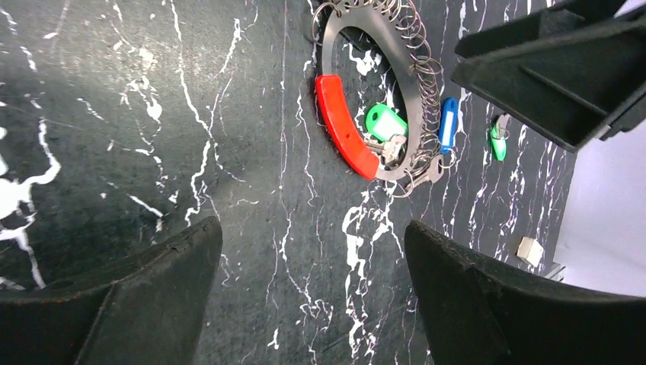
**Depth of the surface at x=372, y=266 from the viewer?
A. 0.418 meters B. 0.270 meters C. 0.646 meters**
B.

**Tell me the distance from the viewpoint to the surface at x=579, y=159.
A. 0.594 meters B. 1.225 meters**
A.

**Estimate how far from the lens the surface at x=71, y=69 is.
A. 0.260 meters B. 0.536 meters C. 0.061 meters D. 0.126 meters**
D.

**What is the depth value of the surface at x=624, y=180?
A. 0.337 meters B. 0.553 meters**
B.

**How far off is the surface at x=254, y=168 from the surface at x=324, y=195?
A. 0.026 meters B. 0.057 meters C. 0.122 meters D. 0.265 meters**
B.

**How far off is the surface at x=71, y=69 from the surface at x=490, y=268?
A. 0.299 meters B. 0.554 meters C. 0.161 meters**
C.

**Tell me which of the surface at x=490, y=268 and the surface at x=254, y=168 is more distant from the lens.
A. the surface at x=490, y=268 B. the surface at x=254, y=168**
B.

